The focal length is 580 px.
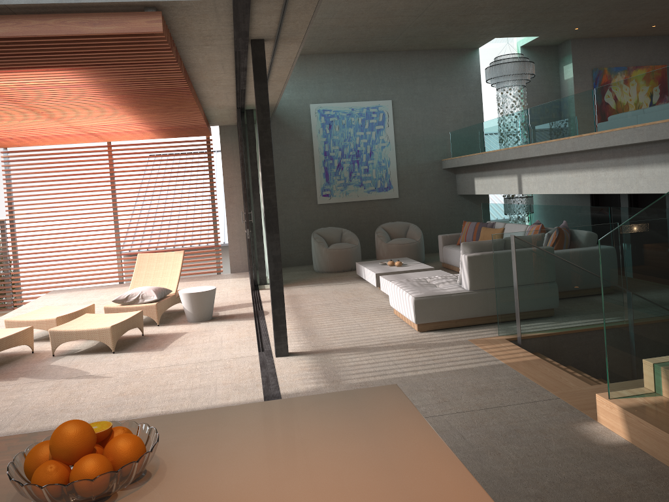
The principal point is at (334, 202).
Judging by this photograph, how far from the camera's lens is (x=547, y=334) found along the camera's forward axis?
18.0 feet

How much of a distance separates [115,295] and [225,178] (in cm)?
307

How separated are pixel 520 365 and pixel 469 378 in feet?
1.67

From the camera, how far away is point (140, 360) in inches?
224

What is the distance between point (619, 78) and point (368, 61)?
541 cm

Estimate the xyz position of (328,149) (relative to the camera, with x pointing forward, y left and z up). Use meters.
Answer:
(11.88, 0.13, 1.09)

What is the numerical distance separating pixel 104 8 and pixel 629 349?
4.16 metres

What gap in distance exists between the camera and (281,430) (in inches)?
60.1

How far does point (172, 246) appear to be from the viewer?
11.5 metres

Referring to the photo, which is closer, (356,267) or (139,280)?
(139,280)

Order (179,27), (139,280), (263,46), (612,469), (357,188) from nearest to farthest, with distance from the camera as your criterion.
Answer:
(612,469), (179,27), (263,46), (139,280), (357,188)

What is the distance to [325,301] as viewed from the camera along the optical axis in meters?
7.92

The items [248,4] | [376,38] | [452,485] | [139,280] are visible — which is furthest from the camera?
[376,38]

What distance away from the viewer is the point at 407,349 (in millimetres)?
5317

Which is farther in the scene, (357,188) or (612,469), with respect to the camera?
(357,188)

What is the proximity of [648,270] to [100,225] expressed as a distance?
10.1 meters

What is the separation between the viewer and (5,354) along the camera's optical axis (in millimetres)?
6346

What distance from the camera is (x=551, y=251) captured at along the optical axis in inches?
221

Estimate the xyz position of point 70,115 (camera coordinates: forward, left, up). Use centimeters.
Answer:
(767, 351, 116)

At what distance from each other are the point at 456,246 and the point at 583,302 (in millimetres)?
3982

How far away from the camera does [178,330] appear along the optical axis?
6.89 meters

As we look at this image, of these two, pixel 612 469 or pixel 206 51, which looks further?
pixel 206 51

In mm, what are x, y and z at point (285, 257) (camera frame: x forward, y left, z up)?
(11795, 994, -1130)
